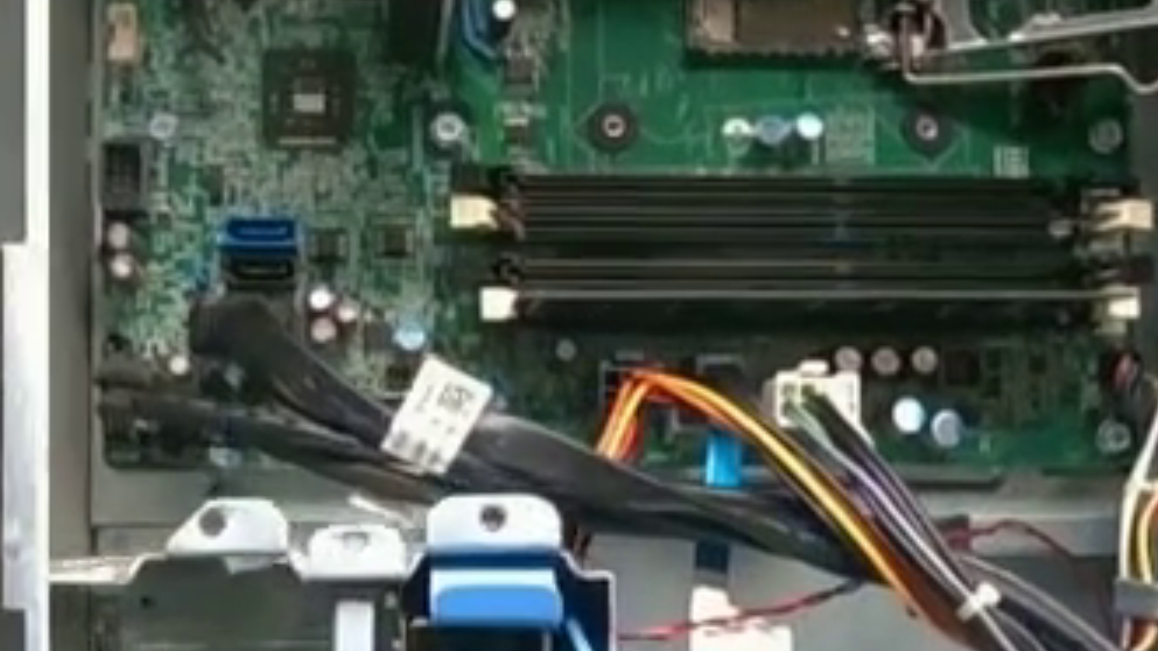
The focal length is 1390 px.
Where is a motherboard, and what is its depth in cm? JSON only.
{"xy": [596, 8], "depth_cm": 32.7}
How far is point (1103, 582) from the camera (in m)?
0.330
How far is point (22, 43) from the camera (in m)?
0.169
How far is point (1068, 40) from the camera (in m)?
0.313
